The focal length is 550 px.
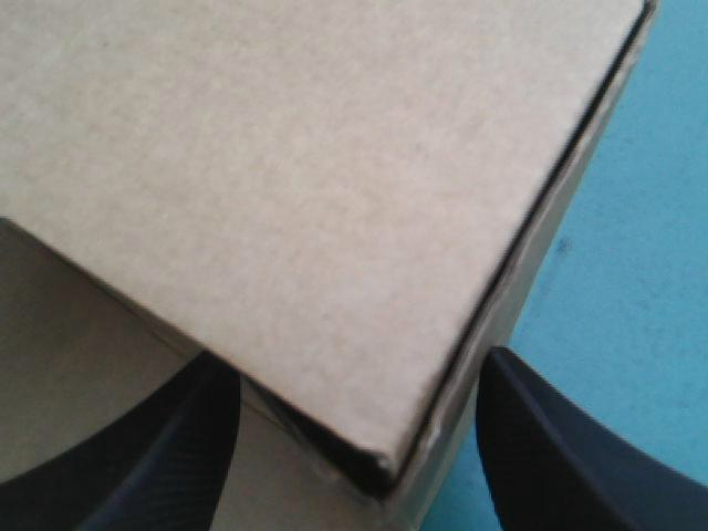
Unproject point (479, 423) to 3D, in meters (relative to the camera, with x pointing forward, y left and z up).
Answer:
(0.118, -0.027, -0.039)

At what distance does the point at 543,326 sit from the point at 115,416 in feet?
0.69

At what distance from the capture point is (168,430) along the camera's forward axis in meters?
0.08

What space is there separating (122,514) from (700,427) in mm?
252

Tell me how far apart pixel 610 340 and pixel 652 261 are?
0.05 metres

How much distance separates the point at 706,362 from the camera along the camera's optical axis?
0.25 m

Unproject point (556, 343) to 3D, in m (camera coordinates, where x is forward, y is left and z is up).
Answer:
(0.259, -0.096, -0.049)

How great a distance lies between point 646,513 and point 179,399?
6.9 centimetres

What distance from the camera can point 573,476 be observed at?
0.243 ft

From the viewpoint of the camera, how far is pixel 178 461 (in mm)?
84

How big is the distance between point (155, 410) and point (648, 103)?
12.47 inches

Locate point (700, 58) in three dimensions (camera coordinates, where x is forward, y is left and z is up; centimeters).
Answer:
(32.1, -20.3, 10.6)

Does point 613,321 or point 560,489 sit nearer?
point 560,489

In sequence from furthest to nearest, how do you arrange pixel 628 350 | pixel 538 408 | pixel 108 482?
pixel 628 350, pixel 538 408, pixel 108 482

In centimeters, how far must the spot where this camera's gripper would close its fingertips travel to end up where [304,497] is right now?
14.6

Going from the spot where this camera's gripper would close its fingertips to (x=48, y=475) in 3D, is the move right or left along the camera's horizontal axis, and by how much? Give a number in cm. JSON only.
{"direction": "left", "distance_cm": 4.0}

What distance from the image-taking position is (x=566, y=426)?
86mm

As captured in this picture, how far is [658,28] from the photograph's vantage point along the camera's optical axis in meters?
0.33

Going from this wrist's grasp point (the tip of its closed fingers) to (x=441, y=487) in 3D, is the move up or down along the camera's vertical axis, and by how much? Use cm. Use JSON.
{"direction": "down", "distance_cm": 7.5}

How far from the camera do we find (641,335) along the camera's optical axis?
0.843ft

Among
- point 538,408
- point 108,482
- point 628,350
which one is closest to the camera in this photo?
point 108,482

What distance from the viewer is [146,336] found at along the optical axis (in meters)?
0.28

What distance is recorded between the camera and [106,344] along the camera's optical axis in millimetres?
282

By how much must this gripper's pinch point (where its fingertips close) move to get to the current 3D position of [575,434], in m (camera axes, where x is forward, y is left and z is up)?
(-0.038, -0.033, 0.003)

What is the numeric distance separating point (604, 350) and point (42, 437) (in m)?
0.27

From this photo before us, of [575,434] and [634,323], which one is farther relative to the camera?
[634,323]

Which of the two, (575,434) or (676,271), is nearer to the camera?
(575,434)
